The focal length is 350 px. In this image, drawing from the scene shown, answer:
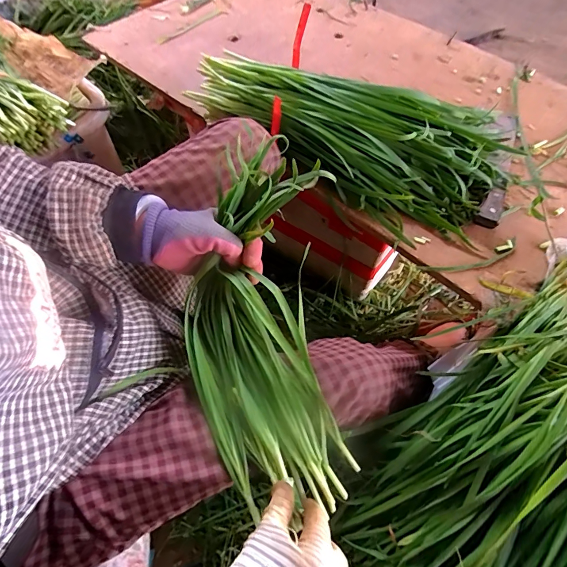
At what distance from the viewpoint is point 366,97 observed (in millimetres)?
498

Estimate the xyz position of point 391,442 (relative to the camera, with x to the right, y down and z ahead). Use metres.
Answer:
(0.128, 0.189, 0.420)

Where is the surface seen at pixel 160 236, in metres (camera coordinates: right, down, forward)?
(-0.126, -0.048, 0.364)

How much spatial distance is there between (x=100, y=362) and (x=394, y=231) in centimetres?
37.5

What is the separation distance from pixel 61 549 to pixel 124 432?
0.107 meters

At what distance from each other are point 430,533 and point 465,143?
49.0cm

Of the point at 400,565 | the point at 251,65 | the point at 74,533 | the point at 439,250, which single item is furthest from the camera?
the point at 251,65

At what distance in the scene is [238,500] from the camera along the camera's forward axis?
2.105 feet

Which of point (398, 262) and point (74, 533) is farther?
point (398, 262)

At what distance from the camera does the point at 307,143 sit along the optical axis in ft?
1.606

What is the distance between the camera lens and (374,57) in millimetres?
711

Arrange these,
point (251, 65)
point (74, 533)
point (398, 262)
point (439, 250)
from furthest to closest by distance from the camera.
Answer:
point (398, 262)
point (251, 65)
point (439, 250)
point (74, 533)

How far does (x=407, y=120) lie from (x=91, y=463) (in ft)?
1.822

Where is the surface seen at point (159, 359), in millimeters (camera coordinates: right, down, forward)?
(-136, 83, 388)

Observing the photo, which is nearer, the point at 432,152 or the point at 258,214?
the point at 258,214

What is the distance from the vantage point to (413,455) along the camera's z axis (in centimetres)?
40.4

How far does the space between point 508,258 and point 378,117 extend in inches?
10.09

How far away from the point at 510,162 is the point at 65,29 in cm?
119.3

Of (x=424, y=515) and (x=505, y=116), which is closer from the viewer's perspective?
(x=424, y=515)

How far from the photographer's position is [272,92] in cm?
47.5

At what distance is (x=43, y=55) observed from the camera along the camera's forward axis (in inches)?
26.70

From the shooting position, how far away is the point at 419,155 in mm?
477

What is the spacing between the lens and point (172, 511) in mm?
360
